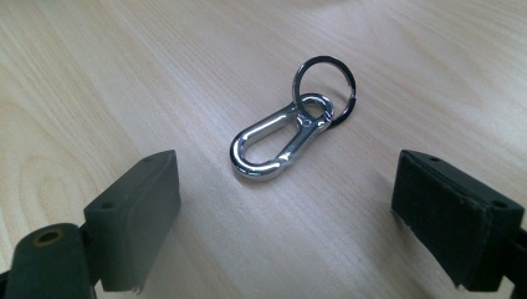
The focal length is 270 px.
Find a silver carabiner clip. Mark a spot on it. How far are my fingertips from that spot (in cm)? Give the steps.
Where the fingertips would meet: pixel (284, 165), depth ~ 11.2 cm
Silver carabiner clip: pixel (260, 171), depth ~ 10.3 cm
Forward = object depth - fingertip depth = 10.3 - 11.2 = -0.9 cm
Right of the fingertips ~ -1.0 cm
Down from the fingertips ~ 0.2 cm
Total distance = sqrt(forward**2 + right**2 + down**2) = sqrt((-0.9)**2 + (-1.0)**2 + 0.2**2) = 1.4 cm
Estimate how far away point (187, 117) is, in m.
0.121
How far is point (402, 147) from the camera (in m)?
0.114
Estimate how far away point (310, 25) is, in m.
0.151
